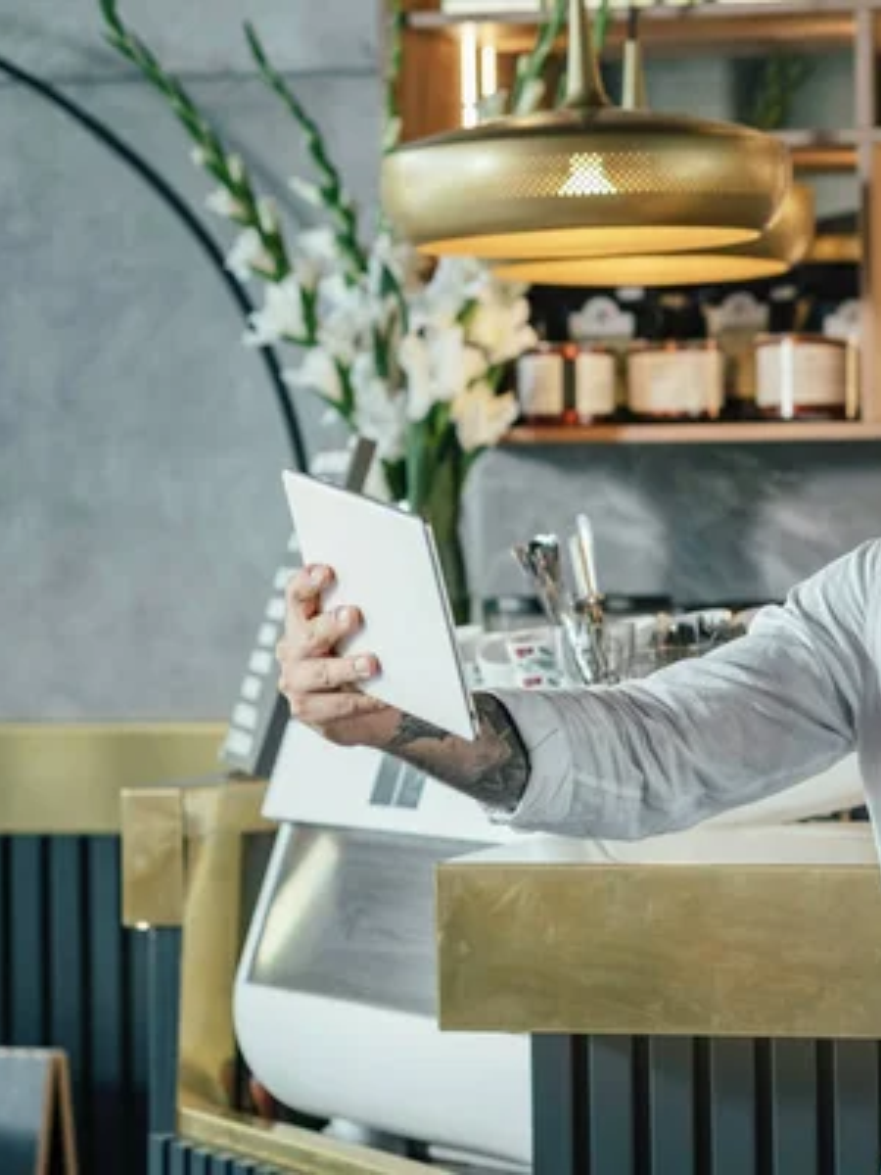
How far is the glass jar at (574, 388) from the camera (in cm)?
443.8
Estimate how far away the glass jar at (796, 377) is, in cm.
435.9
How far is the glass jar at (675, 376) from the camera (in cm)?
442.2
